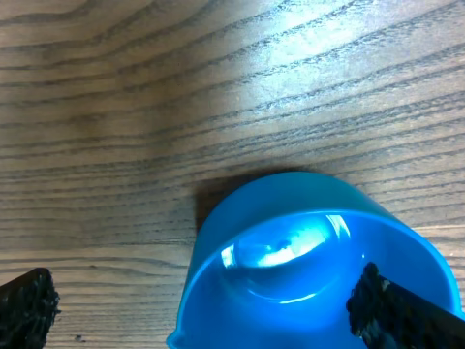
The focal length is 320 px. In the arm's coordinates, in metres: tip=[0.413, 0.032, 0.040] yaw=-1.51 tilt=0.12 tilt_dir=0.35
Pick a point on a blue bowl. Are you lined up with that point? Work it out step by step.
Blue bowl: pixel (293, 236)
Spot straight below the gripper: (210, 230)
Gap right in the picture ~ 0.037 m
Gap up in the picture ~ -0.007 m
Picture right, in the arm's axes = (cos(yaw), sin(yaw)) = (cos(-1.51), sin(-1.51)) = (0.061, -0.998)
Picture up, in the arm's axes = (-sin(yaw), cos(yaw)) = (0.998, 0.061)
Move = gap right * picture right + gap up * picture up = 0.037 * (0.061, -0.998) + (-0.007) * (0.998, 0.061) = (-0.005, -0.037) m
Goal = tip + move = (0.413, 0.032) + (-0.005, -0.037) = (0.408, -0.005) m
Distance to move = sqrt((-0.005)**2 + (-0.037)**2) = 0.037 m
Lined up (within 0.02 m)? 0.037 >= 0.02, so no
